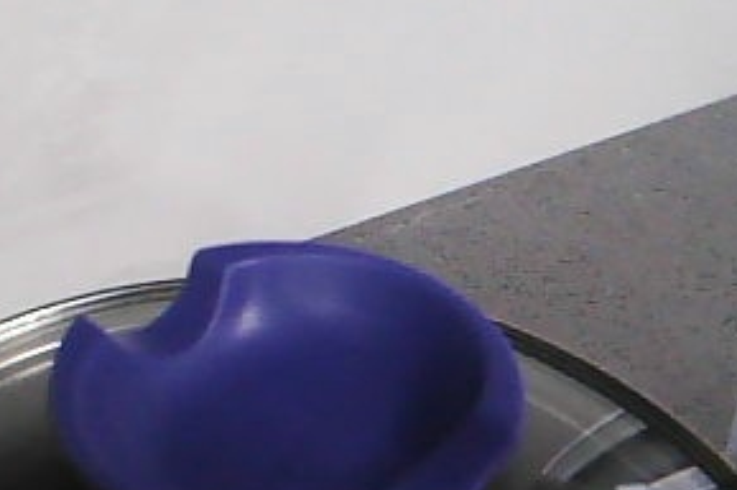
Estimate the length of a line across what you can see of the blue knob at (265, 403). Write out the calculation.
Physical size ≈ 6.1 cm
Opposite edges: (49, 403), (526, 403)
Size in the image = 526 − 49 = 477 px
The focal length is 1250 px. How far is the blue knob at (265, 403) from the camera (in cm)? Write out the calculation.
Depth = focal length × physical size ÷ size in the image = 1250 × 6.1 ÷ 477 = 16.0 cm
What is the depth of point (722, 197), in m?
0.593
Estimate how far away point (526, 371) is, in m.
0.245
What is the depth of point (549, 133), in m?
0.618
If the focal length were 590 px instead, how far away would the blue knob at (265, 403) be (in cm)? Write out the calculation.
Depth = focal length × physical size ÷ size in the image = 590 × 6.1 ÷ 477 = 7.5 cm
